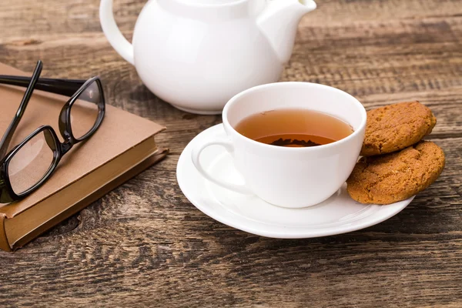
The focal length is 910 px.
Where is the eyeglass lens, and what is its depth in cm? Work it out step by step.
Location: (31, 162)
Opposite edges: (13, 190), (50, 133)
Size in pixels = √((50 − 13)² + (190 − 133)²) = 68 px
True size ≈ 4.5 cm
Depth = focal length × true size ÷ size in pixels = 910 × 4.5 ÷ 68 = 60.2 cm
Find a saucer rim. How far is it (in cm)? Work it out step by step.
Location: (271, 234)
Opposite edges: (176, 179), (389, 218)
Size in pixels = √((389 − 176)² + (218 − 179)²) = 217 px
True size ≈ 13.3 cm
Depth = focal length × true size ÷ size in pixels = 910 × 13.3 ÷ 217 = 55.8 cm
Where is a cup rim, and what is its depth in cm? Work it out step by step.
Location: (294, 149)
Opposite edges: (222, 112), (365, 122)
Size in pixels = √((365 − 222)² + (122 − 112)²) = 143 px
True size ≈ 9.0 cm
Depth = focal length × true size ÷ size in pixels = 910 × 9.0 ÷ 143 = 57.3 cm
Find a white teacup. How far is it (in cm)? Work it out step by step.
Location: (289, 162)
Opposite edges: (193, 162), (363, 132)
Size in pixels = √((363 − 193)² + (162 − 132)²) = 173 px
True size ≈ 10.9 cm
Depth = focal length × true size ÷ size in pixels = 910 × 10.9 ÷ 173 = 57.3 cm
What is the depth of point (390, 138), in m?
0.59
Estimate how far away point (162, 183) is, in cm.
64.5
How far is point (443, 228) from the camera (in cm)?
59.0
